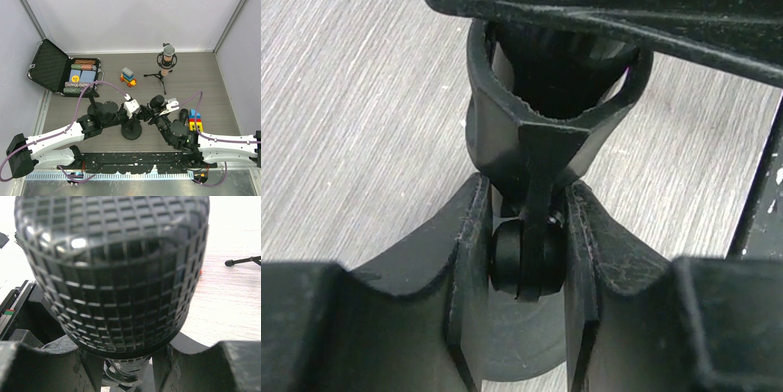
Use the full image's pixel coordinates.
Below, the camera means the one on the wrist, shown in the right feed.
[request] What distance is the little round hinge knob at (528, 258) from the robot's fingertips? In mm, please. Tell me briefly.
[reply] It measures 32 millimetres.
